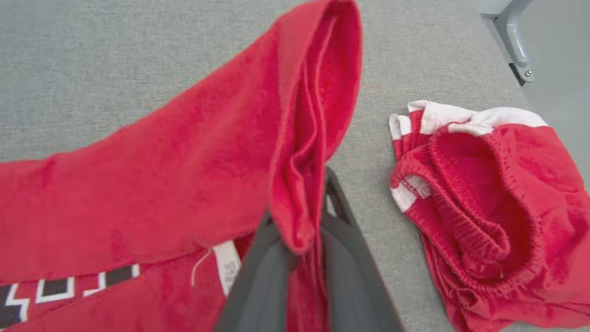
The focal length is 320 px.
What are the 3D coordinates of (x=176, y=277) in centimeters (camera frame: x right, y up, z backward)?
(-6.0, -5.6, -16.2)

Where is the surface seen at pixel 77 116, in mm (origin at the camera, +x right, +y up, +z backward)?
(-139, 32, -198)

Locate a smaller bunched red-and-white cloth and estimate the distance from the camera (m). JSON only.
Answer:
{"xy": [502, 216], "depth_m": 0.197}

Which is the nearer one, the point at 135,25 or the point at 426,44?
the point at 135,25

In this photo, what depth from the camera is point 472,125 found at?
0.661ft

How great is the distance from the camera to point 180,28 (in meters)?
0.241

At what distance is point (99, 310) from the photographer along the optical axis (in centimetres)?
15.4

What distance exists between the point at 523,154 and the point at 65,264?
0.287 m

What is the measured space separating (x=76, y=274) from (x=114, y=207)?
3.8 cm

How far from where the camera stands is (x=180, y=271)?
163 mm

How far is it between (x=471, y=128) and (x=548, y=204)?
0.075m

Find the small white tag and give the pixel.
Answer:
(226, 262)

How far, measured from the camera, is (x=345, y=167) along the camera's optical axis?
0.732 ft

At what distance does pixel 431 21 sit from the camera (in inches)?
12.17

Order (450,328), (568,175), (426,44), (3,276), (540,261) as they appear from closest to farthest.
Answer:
(3,276) → (540,261) → (450,328) → (568,175) → (426,44)

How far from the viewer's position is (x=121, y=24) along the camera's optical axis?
23.2 centimetres

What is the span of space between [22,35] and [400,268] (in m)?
0.303

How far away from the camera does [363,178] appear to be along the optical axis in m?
0.223

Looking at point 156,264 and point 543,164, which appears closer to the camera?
point 156,264
